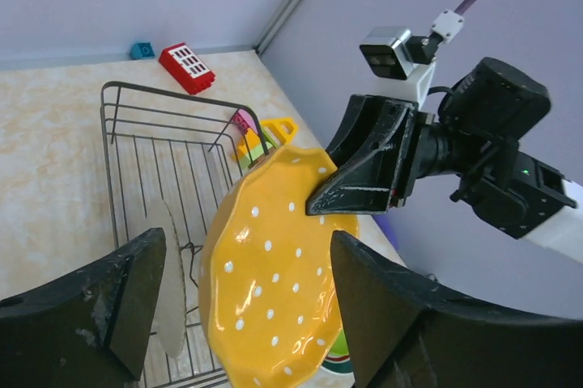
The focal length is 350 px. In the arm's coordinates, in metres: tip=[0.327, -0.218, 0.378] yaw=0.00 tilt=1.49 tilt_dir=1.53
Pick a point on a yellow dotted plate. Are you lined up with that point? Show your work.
Yellow dotted plate: pixel (271, 323)
Spot straight below the gripper: (96, 362)
Offset right in the image ≈ 0.092 m
Offset up in the image ≈ 0.004 m
Image right, in the arm's axes = (cos(yaw), sin(yaw)) = (cos(0.00), sin(0.00)) = (1.000, 0.000)
Image up, in the arm's axes = (-sin(yaw), cos(yaw)) = (0.000, 1.000)
Move = offset right × image right + offset up × image up = 0.092 × (1.000, 0.000) + 0.004 × (0.000, 1.000) = (0.092, 0.004) m
Target = tip + move = (0.327, -0.218) + (0.092, 0.004) = (0.419, -0.214) m
Length of the move = √(0.092² + 0.004²) = 0.092 m
Lined up (within 0.02 m)? 0.092 ≥ 0.02, so no
